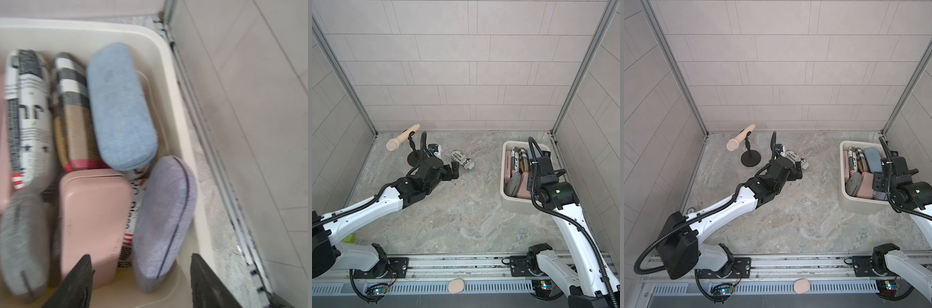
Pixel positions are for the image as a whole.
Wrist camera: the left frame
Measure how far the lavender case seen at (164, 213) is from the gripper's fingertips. Roughly 7.1 centimeters
